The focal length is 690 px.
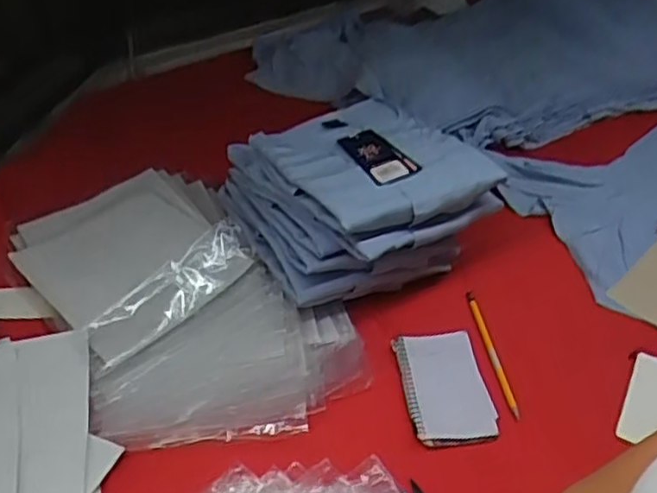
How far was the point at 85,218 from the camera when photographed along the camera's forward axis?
0.937 m

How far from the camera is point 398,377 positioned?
29.81 inches

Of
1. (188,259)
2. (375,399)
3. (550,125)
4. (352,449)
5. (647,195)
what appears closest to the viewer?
(352,449)

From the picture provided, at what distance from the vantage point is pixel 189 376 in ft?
2.378

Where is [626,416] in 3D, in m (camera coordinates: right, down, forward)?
(0.311, 0.178, 0.720)

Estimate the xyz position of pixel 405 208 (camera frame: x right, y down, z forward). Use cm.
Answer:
(8.0, -4.0, 72.1)

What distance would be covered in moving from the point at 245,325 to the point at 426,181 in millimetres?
253

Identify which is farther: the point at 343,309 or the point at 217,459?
the point at 343,309

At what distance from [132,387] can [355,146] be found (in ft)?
1.216

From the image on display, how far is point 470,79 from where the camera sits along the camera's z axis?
113.6cm

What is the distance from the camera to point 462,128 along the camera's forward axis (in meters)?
1.052

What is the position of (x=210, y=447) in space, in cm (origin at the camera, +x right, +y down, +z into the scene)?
(-11.9, 20.2, 69.1)

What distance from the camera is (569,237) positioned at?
923mm

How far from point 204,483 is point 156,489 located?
0.148 feet

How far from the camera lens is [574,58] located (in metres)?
1.213

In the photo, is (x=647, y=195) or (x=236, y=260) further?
(x=647, y=195)

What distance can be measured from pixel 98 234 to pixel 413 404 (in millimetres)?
499

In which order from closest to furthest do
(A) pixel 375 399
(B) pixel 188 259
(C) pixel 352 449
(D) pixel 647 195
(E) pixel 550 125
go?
(C) pixel 352 449
(A) pixel 375 399
(B) pixel 188 259
(D) pixel 647 195
(E) pixel 550 125

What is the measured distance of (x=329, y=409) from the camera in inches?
27.76

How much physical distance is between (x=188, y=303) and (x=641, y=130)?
30.81 inches

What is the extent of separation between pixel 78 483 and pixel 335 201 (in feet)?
1.460

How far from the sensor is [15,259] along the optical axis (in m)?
0.874

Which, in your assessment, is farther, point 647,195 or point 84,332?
point 647,195
